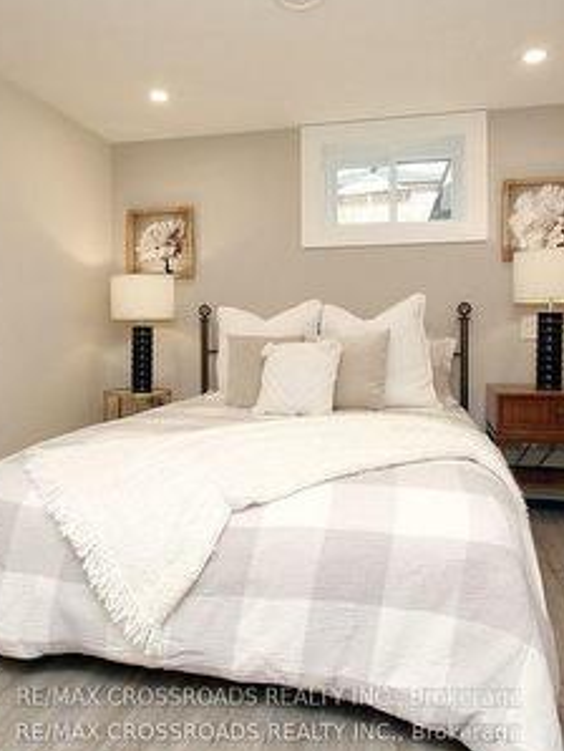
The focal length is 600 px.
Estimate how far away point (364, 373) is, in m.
2.65
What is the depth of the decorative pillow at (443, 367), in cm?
316.4
